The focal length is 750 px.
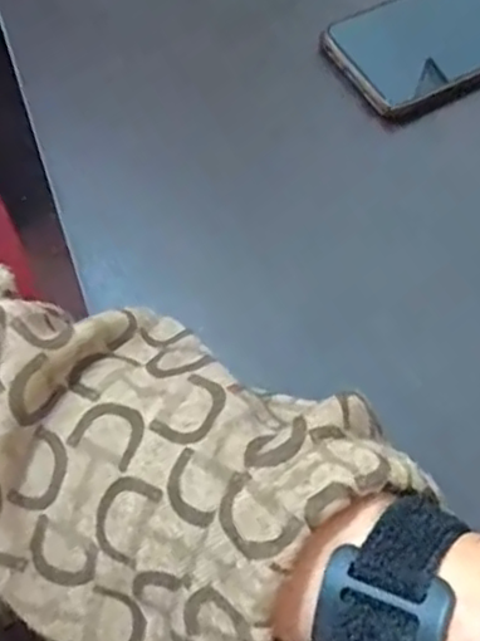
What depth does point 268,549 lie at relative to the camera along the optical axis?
0.683 feet

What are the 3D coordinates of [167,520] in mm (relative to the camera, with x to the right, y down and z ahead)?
(-21, 59, 238)

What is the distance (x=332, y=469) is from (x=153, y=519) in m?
0.058

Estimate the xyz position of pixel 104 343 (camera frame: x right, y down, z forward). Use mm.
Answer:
(-48, 7, 278)

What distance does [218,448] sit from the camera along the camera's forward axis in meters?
0.240

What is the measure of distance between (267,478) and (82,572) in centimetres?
7.6

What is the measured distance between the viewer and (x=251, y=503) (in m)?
0.217

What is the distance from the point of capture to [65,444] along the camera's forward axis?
0.253m

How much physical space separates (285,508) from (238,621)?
0.106 ft

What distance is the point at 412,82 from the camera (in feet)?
1.310

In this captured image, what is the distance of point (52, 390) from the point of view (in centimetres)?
26.4

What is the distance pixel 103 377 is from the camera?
0.265 metres

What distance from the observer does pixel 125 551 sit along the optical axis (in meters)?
0.240

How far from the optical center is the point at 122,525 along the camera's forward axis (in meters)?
0.240

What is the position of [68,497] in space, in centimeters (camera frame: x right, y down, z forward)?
(-5.3, 5.4, 25.1)

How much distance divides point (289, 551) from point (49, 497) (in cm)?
8.8
